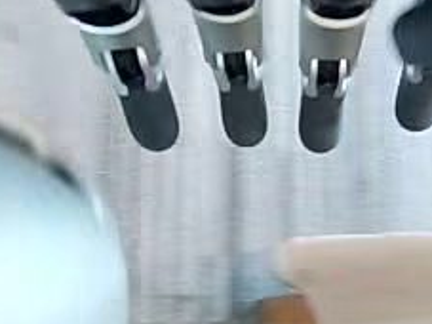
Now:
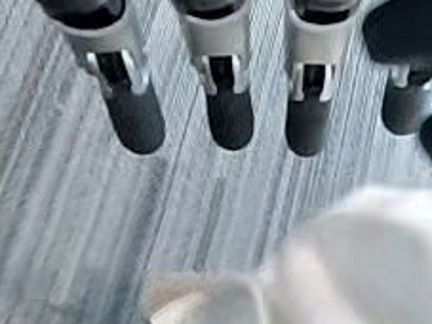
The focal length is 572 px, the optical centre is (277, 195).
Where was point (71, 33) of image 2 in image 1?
on the gripper
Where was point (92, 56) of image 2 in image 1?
on the gripper
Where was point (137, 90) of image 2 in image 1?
on the gripper
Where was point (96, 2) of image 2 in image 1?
on the gripper
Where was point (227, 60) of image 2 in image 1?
on the gripper
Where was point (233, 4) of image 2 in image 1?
on the gripper
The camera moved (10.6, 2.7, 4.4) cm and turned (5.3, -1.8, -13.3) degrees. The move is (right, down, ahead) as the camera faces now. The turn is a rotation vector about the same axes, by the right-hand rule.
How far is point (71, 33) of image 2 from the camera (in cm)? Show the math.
Same point in image 1: it moves with the camera, so can't triangulate
Depth by eye ≈ 12.7 cm
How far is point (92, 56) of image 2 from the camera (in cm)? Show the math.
Same point in image 1: it moves with the camera, so can't triangulate
Depth by eye ≈ 13.6 cm
